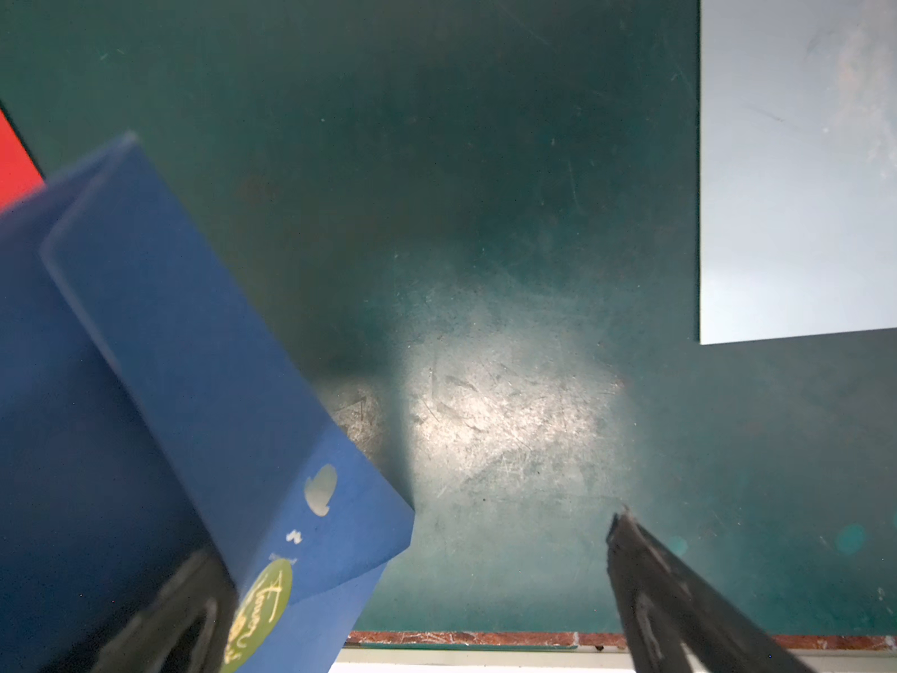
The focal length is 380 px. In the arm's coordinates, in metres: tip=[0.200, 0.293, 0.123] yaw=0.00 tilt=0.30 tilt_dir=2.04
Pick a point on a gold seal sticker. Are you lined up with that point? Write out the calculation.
Gold seal sticker: at (264, 604)
Going straight down, the gripper lands at: (448, 387)
Offset right in the image ≈ -0.043 m
Offset up in the image ≈ -0.021 m
Image right, in the arm's axes = (cos(yaw), sin(yaw)) = (cos(0.00), sin(0.00)) = (1.000, 0.000)
Image up, in the arm's axes = (-sin(yaw), cos(yaw)) = (0.000, 1.000)
Move = offset right * image right + offset up * image up = -0.043 * (1.000, 0.000) + (-0.021) * (0.000, 1.000) = (-0.043, -0.021) m
New position = tip + move = (0.200, 0.293) + (-0.043, -0.021) = (0.157, 0.272) m
Length of the move = sqrt((-0.043)^2 + (-0.021)^2) = 0.048 m
Lined up (within 0.02 m)? 0.048 >= 0.02, so no
